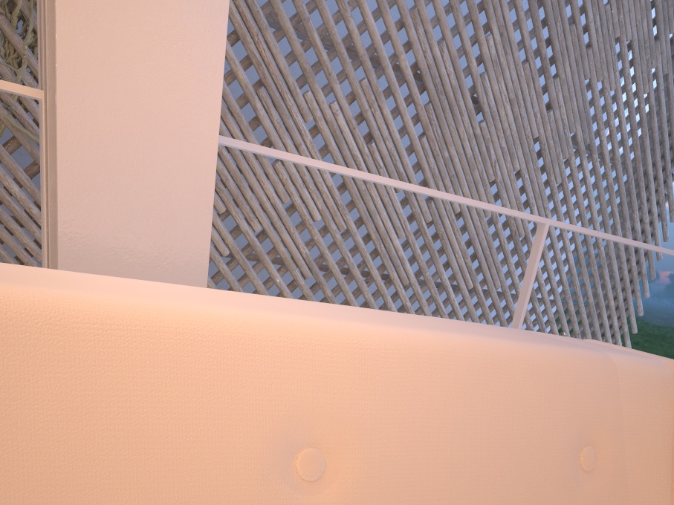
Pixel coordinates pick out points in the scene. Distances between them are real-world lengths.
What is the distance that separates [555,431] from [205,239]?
0.42m

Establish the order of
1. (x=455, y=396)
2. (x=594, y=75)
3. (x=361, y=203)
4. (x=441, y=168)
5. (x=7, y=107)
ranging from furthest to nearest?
(x=594, y=75), (x=441, y=168), (x=361, y=203), (x=7, y=107), (x=455, y=396)

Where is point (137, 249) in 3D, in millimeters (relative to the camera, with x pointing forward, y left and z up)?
(670, 203, 1)

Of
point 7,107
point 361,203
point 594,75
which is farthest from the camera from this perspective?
point 594,75

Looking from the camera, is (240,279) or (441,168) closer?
(240,279)

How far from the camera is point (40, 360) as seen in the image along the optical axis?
28 cm

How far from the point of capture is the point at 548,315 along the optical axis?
3.59 metres

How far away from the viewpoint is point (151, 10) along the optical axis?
0.67 m

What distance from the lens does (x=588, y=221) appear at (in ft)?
12.3

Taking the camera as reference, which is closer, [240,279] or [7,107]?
[7,107]

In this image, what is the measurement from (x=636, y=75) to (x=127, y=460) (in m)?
3.86

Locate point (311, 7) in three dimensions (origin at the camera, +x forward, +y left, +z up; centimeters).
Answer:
(264, 9, 79)

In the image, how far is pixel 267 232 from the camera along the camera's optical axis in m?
2.55

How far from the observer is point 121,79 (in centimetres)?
66

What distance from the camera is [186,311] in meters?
0.33

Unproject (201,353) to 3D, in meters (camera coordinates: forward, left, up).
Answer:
(0.32, 0.07, -0.05)

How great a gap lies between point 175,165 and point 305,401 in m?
0.40

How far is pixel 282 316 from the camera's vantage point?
0.36 meters

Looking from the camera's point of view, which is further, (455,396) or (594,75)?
(594,75)

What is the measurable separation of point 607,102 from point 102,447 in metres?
3.67

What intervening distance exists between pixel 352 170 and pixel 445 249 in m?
2.24

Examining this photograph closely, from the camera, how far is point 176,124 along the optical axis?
0.68m

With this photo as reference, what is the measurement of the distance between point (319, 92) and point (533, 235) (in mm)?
1463
